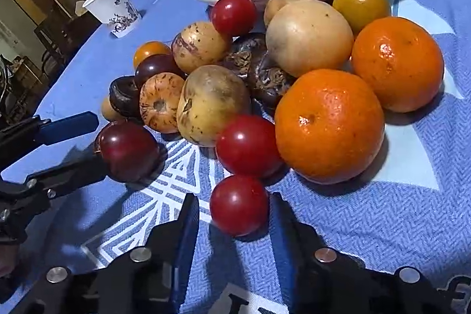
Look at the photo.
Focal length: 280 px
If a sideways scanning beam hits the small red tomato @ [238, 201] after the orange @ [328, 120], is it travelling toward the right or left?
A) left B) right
A
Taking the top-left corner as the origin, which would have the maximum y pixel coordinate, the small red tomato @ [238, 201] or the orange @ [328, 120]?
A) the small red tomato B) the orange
A
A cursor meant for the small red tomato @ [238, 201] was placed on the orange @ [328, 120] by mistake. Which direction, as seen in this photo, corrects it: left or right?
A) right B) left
B
